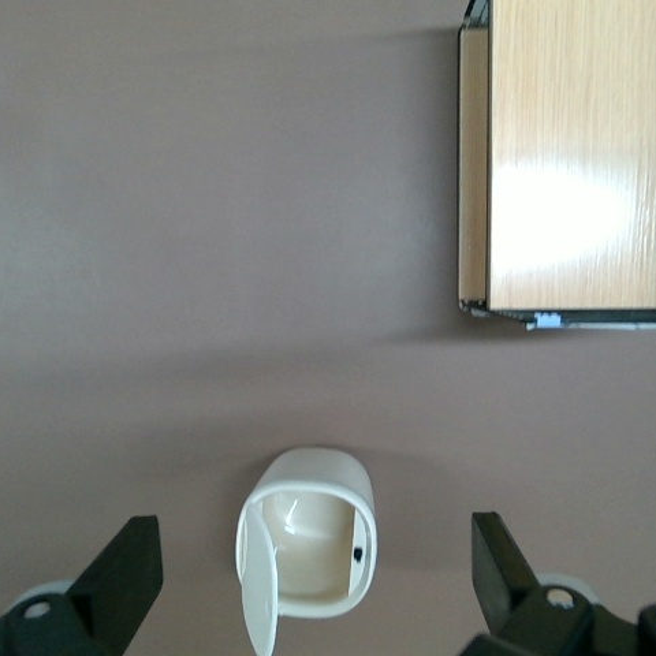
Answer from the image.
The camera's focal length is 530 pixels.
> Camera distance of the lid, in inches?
18.8 in
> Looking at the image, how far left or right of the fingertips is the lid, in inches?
3.1 in to the left
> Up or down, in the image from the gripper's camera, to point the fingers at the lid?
Down
